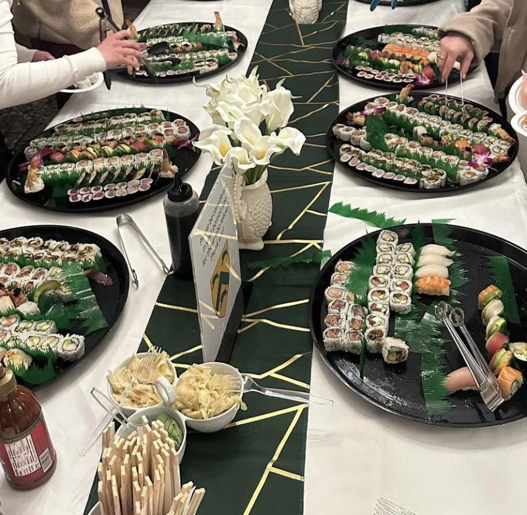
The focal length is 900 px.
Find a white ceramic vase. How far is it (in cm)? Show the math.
Location: (252, 211)
Edge pixels: (251, 249), (265, 170)
Size in the image = sqrt((265 - 251)^2 + (249 - 170)^2) = 80 px
Physical size ≈ 15.1 cm
Depth = focal length * physical size / size in the image = 900 * 15.1 / 80 = 169.9 cm
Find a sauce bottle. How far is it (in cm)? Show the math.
Location: (181, 224)
Edge pixels: (176, 172), (181, 278)
Size in the image = sqrt((181 - 176)^2 + (278 - 172)^2) = 106 px
Physical size ≈ 18.9 cm
Depth = focal length * physical size / size in the image = 900 * 18.9 / 106 = 160.5 cm
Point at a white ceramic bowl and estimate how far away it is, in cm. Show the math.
Location: (222, 416)
Edge pixels: (206, 432), (230, 365)
Size in the image = sqrt((230 - 206)^2 + (432 - 365)^2) = 71 px
Physical size ≈ 10.9 cm
Depth = focal length * physical size / size in the image = 900 * 10.9 / 71 = 138.2 cm
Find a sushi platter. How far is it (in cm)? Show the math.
Location: (104, 160)
Edge pixels: (6, 181), (196, 136)
Size in the image = sqrt((196 - 6)^2 + (181 - 136)^2) = 195 px
Physical size ≈ 43.3 cm
Depth = focal length * physical size / size in the image = 900 * 43.3 / 195 = 199.8 cm
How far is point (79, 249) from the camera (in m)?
1.726
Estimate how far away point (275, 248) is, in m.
1.760
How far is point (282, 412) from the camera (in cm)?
144.5
